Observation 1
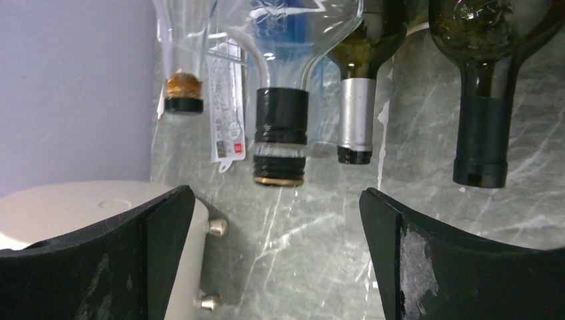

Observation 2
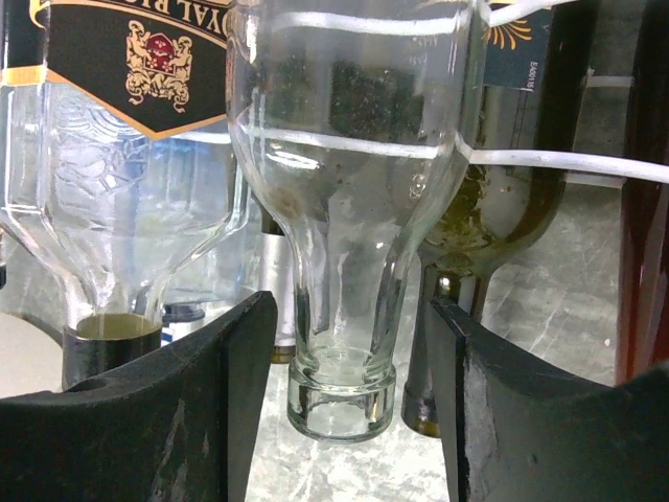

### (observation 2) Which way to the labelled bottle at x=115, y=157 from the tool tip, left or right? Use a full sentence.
Measured against the claw, the labelled bottle at x=115, y=157 lies left.

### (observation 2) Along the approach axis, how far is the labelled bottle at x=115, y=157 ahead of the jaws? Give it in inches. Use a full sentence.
Projected onto the approach axis, the distance from the fingertips to the labelled bottle at x=115, y=157 comes to 0.3 in.

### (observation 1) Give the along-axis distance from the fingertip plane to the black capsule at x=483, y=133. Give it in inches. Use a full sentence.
Ignoring sideways offset, the black capsule at x=483, y=133 is ahead of the fingertips along the tool axis by 1.7 in.

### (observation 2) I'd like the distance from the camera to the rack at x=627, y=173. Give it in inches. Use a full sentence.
From the lens, the rack at x=627, y=173 is about 4.1 in away.

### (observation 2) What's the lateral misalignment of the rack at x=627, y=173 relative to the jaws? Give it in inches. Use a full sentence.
The lateral shift required before the jaws line up with the rack at x=627, y=173 is 2.6 in right.

